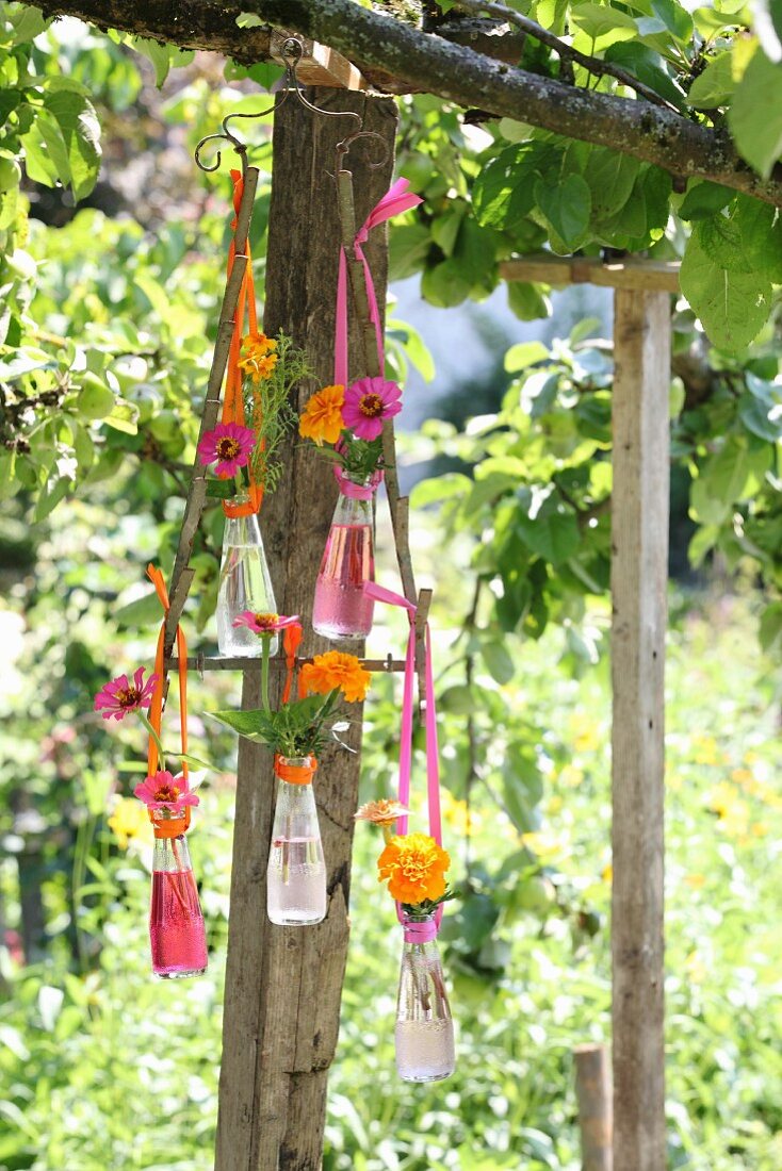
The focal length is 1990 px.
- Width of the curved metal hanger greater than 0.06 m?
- Yep.
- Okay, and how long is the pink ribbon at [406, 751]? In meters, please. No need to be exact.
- Best guess, 0.3 m.
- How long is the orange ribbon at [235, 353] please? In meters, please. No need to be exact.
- About 0.3 m.
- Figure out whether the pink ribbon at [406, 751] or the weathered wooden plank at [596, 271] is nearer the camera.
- Going with the pink ribbon.
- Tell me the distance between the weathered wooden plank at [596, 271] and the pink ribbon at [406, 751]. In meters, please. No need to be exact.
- It's about 0.8 m.
